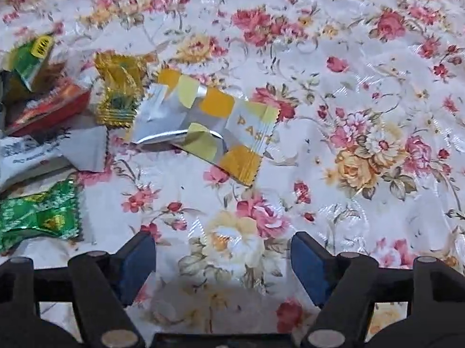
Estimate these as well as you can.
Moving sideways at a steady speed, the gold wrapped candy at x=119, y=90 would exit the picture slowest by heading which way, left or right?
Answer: right
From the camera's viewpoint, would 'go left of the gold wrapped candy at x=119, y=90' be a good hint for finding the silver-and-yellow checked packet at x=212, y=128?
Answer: no
